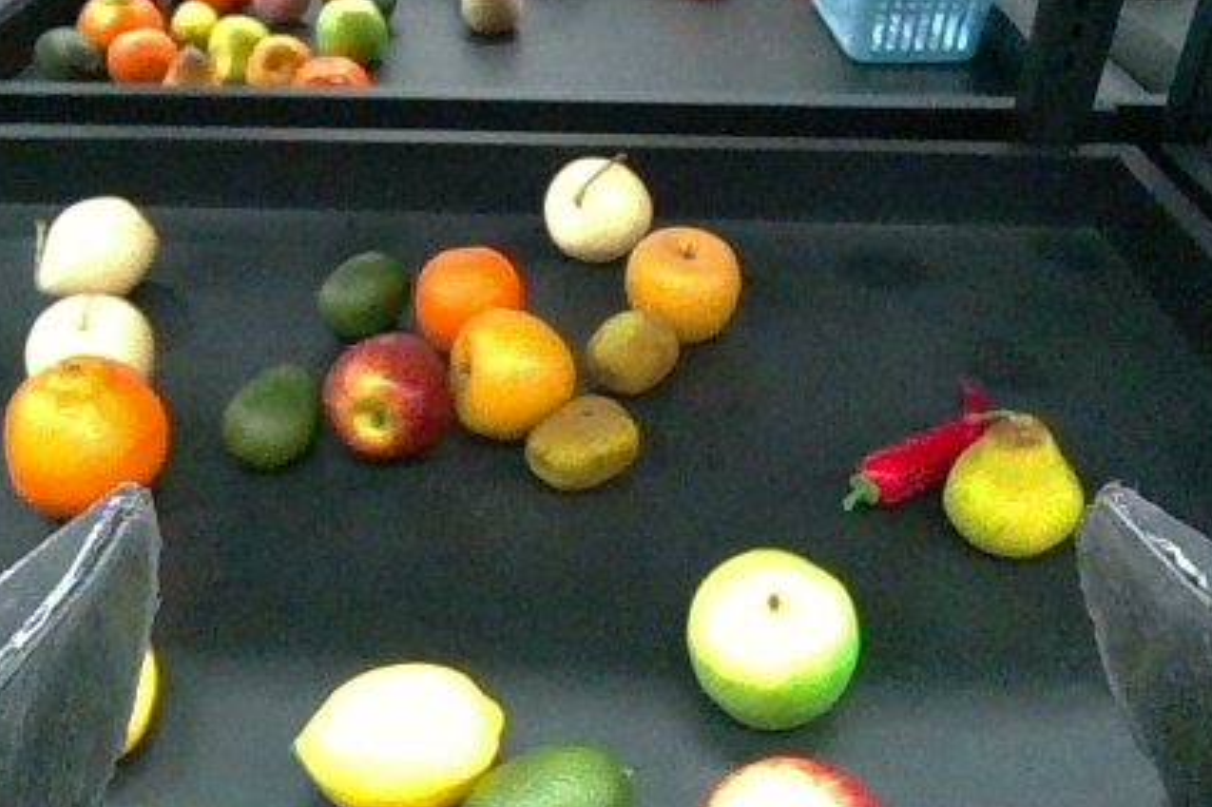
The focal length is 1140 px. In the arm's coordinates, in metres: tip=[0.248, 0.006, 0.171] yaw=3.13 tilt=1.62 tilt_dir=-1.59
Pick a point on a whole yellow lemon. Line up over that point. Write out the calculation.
Whole yellow lemon: at (403, 739)
Going straight down, the gripper lands: below the picture
Gap right in the picture ~ -0.068 m
Gap up in the picture ~ 0.272 m
Picture right, in the arm's axes = (cos(yaw), sin(yaw)) = (cos(3.13), sin(3.13)) = (-1.000, 0.012)
Picture up, in the arm's axes = (-sin(yaw), cos(yaw)) = (-0.012, -1.000)
Move = gap right * picture right + gap up * picture up = -0.068 * (-1.000, 0.012) + 0.272 * (-0.012, -1.000) = (0.065, -0.273) m
New position = tip + move = (0.248, 0.006) + (0.065, -0.273) = (0.313, -0.267) m
Distance to move = sqrt(0.065**2 + (-0.273)**2) = 0.281 m
Lined up before the move (within 0.02 m)? 0.281 >= 0.02, so no
